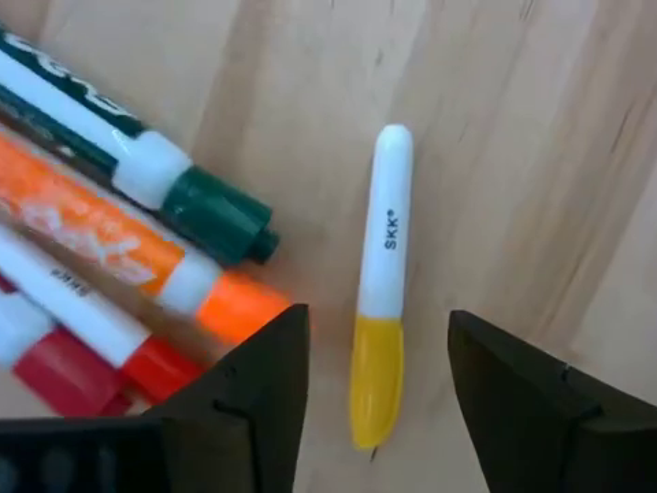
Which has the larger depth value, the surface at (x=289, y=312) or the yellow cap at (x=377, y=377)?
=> The yellow cap at (x=377, y=377)
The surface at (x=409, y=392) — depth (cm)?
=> 14.5 cm
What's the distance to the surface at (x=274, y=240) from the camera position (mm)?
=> 118 mm
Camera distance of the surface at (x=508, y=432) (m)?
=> 0.074 m
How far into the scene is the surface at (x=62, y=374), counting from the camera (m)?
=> 0.113 m
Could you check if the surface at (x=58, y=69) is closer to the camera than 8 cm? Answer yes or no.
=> No
